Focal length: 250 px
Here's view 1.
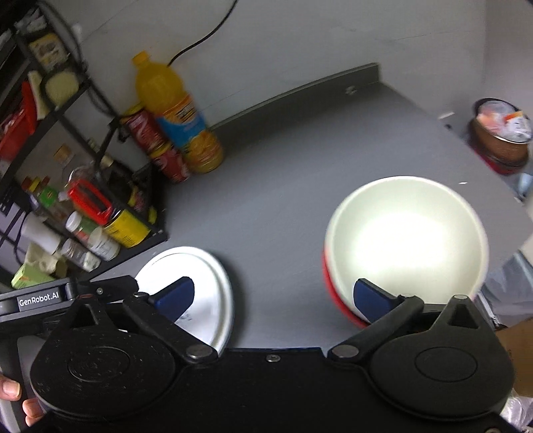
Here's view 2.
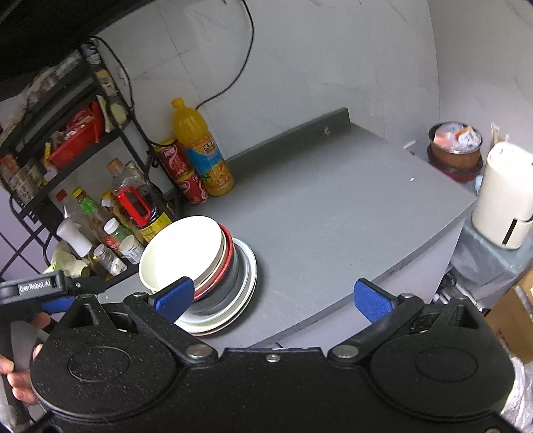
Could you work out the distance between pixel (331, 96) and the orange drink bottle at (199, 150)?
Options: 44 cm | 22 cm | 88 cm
44 cm
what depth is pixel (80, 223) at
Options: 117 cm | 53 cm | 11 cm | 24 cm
53 cm
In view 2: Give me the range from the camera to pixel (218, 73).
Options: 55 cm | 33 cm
55 cm
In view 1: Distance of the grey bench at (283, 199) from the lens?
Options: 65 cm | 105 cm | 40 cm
40 cm
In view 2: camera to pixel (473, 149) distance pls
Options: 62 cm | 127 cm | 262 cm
62 cm
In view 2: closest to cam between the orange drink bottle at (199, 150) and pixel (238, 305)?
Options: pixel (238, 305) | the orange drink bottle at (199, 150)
pixel (238, 305)
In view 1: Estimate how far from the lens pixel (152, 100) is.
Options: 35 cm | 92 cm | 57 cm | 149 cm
35 cm
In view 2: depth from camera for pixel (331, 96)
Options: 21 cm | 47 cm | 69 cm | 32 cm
69 cm
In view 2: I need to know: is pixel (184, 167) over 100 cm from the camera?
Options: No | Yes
No
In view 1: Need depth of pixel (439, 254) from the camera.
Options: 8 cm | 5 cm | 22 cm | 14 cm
22 cm
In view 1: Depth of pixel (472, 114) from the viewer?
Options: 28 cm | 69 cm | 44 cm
69 cm
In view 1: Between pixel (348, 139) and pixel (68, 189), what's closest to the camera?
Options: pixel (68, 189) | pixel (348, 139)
pixel (68, 189)
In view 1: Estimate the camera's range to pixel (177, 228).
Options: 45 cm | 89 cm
45 cm
